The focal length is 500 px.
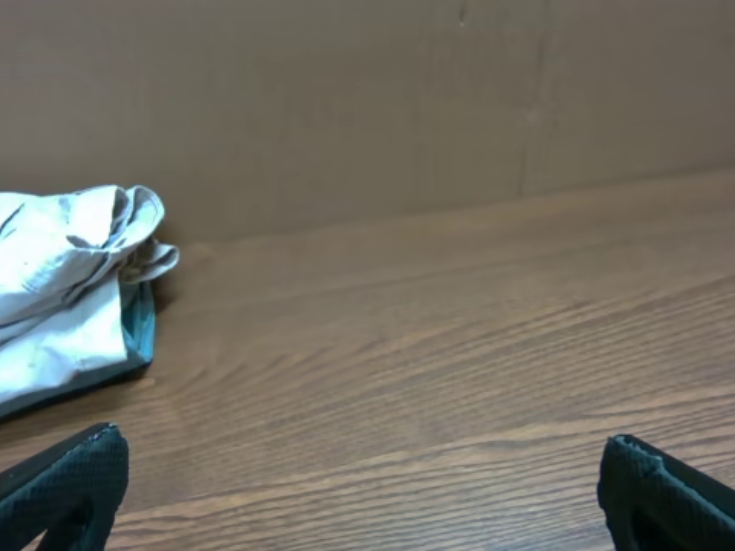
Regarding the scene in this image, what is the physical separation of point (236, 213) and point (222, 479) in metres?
0.360

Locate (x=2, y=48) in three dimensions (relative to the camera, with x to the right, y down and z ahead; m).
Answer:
(-0.338, -0.210, 0.456)

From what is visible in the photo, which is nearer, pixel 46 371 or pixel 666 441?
pixel 666 441

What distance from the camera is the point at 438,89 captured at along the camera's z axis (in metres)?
0.566

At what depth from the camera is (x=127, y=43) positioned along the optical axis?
476 mm

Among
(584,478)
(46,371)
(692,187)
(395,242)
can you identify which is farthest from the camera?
(692,187)

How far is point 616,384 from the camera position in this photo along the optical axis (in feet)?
1.141

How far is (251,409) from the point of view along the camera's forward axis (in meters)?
0.351

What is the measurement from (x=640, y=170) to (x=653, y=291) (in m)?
0.313

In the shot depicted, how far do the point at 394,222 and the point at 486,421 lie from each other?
0.338m

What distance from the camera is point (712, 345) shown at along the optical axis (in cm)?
37.9

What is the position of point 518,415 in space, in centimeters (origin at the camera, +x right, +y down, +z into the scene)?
(10.0, 9.3, 32.9)

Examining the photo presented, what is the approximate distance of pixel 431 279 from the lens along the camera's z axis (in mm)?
493

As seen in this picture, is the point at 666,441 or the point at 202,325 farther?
the point at 202,325

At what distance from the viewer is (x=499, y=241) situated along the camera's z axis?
558mm

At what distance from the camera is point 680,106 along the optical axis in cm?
64.7

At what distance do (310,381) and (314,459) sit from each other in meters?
0.073

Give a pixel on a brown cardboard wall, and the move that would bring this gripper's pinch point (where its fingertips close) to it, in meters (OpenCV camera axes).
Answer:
(366, 92), offset (0.000, -0.236, 0.455)
